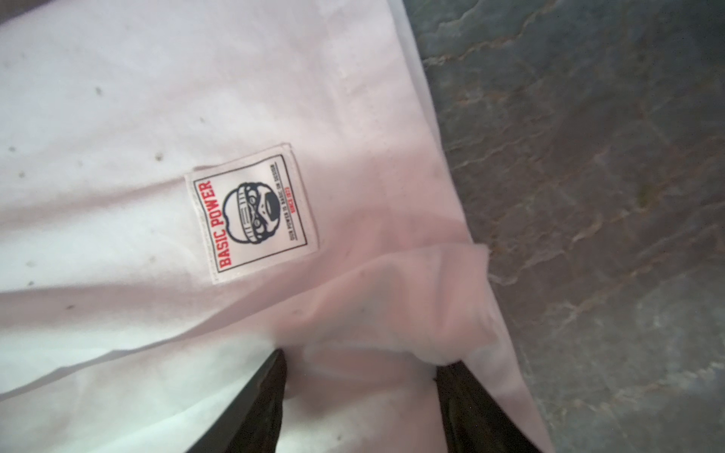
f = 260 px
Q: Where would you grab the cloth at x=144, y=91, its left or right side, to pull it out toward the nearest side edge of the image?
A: left
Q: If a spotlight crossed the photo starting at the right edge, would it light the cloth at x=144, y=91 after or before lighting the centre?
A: after
